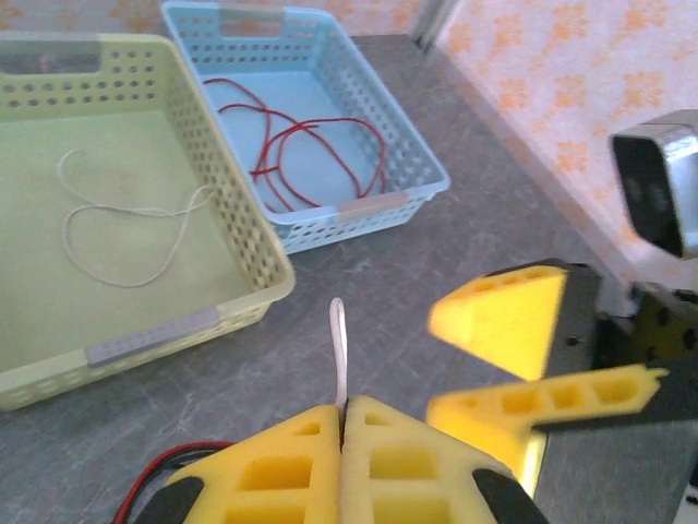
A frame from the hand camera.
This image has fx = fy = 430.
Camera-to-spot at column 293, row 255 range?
43.2 centimetres
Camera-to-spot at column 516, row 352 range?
20.2 centimetres
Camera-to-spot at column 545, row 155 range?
68.6 centimetres
